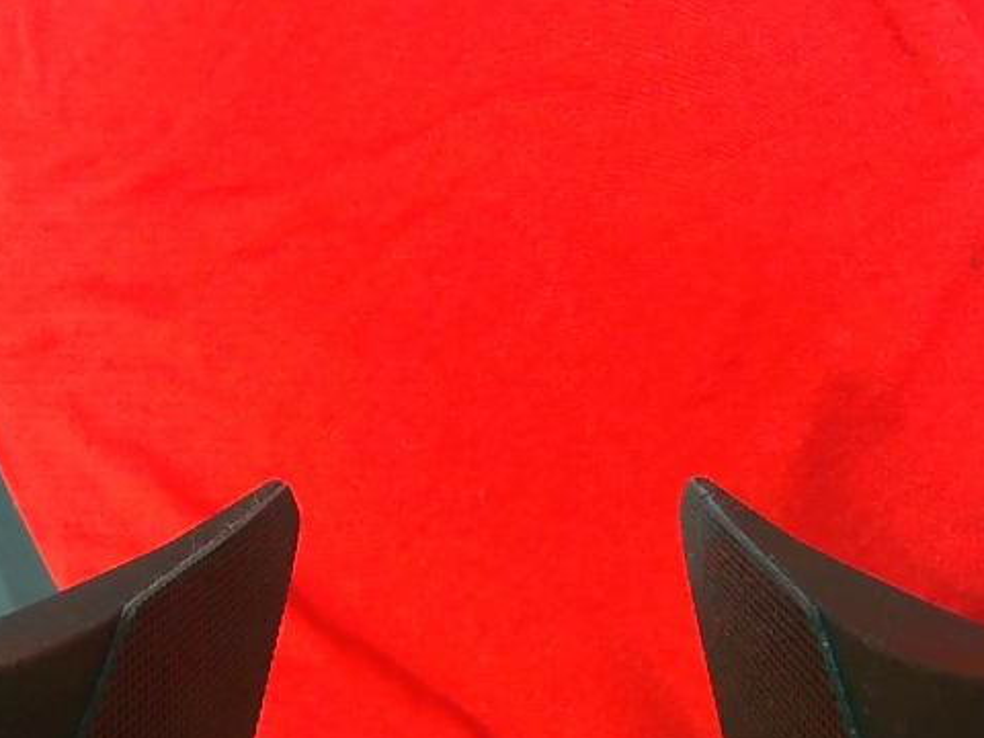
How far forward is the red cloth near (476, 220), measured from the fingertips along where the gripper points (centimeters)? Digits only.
15.6
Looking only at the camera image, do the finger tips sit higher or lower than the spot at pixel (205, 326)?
lower
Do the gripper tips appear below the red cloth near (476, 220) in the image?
yes
